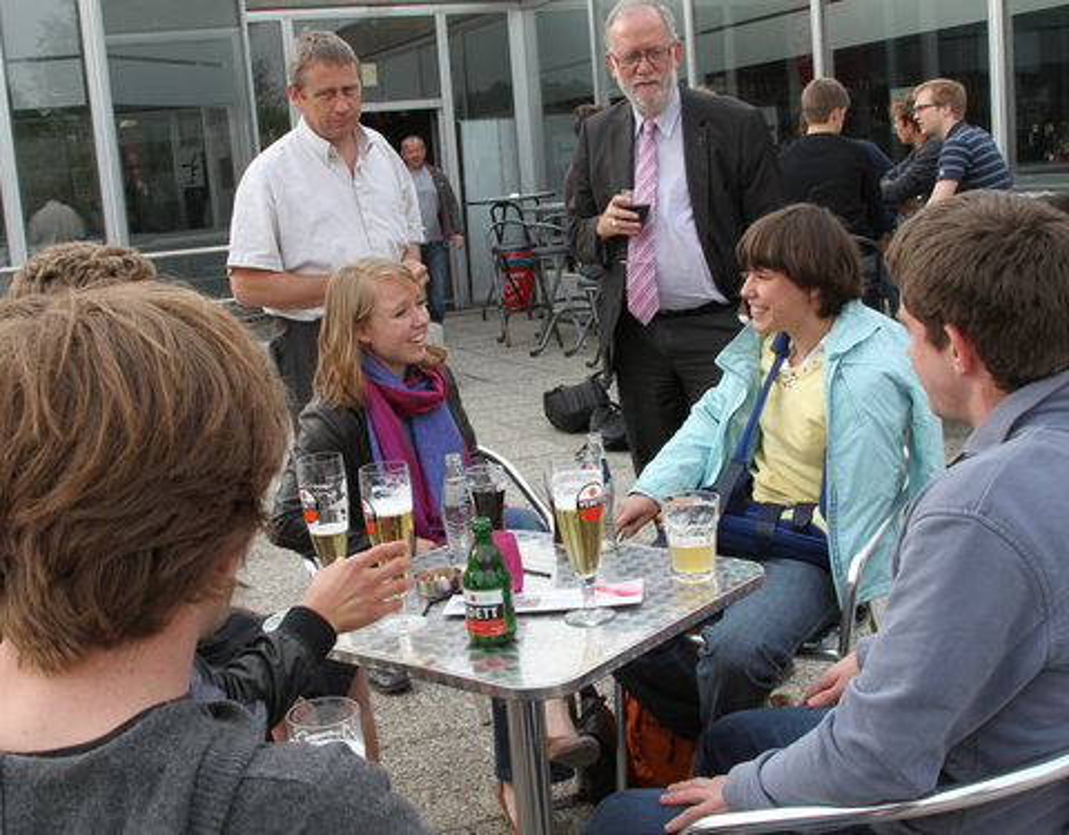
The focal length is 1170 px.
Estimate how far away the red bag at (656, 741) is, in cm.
265.4
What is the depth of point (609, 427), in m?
6.473
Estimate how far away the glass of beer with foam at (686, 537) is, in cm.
221.5
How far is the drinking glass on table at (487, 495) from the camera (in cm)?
242.9
